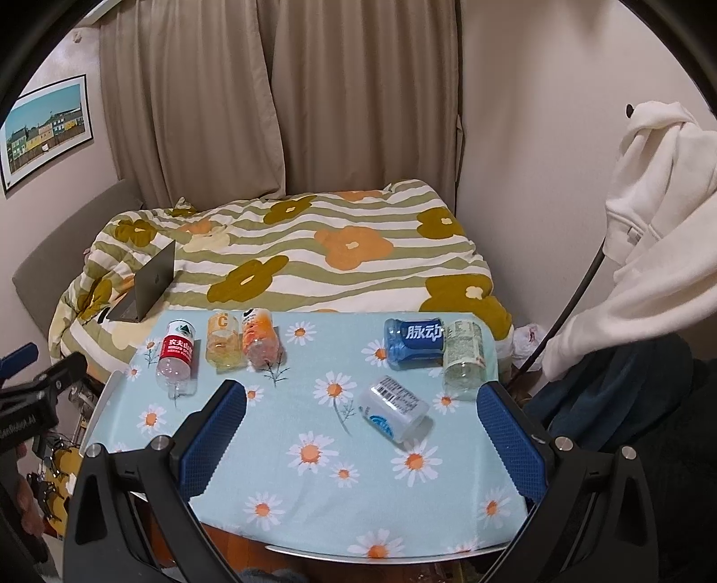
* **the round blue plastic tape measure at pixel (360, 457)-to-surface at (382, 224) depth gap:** Not found.
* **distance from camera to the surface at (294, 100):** 112.3 centimeters.
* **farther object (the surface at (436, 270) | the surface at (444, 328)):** The surface at (436, 270).
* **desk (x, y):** (287, 498)
